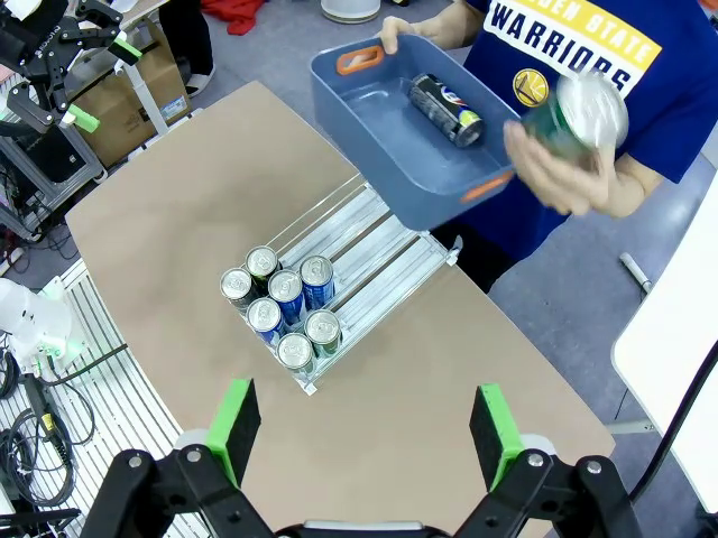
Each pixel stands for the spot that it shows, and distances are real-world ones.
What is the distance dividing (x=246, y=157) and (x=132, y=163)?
0.29m

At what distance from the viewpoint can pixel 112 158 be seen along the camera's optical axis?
5.905ft

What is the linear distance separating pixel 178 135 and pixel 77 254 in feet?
4.14

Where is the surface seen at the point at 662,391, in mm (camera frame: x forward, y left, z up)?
(702, -685, -250)

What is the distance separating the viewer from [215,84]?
6.655ft

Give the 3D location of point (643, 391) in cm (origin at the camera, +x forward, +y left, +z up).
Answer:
(70.2, -62.0, -24.2)

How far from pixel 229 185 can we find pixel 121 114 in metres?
1.33

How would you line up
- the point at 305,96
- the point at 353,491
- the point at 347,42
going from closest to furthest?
1. the point at 353,491
2. the point at 305,96
3. the point at 347,42

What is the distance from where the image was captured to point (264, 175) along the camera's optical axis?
0.83m

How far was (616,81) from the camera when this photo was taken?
42.0cm

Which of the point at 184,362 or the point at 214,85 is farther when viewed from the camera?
the point at 214,85

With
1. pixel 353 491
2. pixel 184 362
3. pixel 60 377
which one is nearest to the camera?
pixel 353 491

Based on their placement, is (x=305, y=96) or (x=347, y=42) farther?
(x=347, y=42)

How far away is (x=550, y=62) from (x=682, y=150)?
232mm

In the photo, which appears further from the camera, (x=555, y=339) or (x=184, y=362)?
(x=555, y=339)

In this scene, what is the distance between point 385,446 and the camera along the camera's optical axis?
2.153 ft

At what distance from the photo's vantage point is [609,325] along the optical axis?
1711mm

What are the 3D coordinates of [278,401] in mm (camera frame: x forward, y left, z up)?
(677, 138, -212)

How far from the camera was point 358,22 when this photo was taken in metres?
2.23

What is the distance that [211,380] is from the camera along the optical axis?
68.3cm

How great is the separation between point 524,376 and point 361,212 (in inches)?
17.73

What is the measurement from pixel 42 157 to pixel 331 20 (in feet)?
6.36

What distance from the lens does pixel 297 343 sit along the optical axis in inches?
22.43
